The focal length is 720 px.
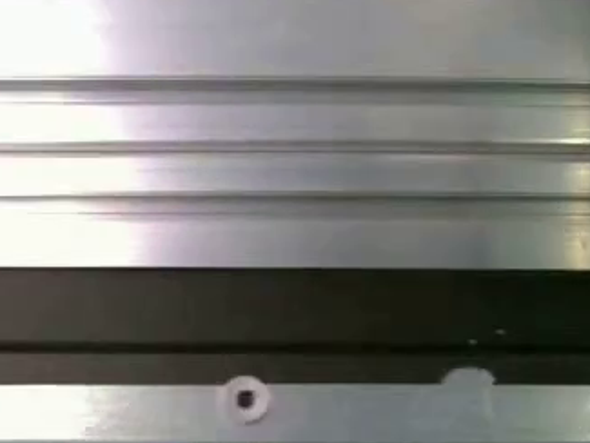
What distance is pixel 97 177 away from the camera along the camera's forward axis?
0.26m

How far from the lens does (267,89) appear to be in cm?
26.0

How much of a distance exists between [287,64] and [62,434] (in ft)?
0.67

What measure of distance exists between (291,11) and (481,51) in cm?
6.8

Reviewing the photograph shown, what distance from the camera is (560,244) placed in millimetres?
257

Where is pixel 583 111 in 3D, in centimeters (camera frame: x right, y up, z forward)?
(10.3, 3.9, 25.8)

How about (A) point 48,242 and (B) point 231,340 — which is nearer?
(B) point 231,340

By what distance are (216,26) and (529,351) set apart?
21.1cm

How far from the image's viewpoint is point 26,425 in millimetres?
73

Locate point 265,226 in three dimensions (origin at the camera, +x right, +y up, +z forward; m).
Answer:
(-0.010, -0.002, 0.259)

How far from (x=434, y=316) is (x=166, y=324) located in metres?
0.03

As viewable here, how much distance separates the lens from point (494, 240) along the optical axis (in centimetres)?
25.8

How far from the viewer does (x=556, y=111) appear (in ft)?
0.85

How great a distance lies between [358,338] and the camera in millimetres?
72

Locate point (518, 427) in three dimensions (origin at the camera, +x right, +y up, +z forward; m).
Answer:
(0.023, -0.021, 0.071)

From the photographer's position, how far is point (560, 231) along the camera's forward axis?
10.12 inches

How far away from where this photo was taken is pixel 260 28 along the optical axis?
0.26 meters

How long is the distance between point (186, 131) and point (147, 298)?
192mm

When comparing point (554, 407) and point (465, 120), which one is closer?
point (554, 407)

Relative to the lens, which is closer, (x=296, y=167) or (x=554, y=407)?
(x=554, y=407)
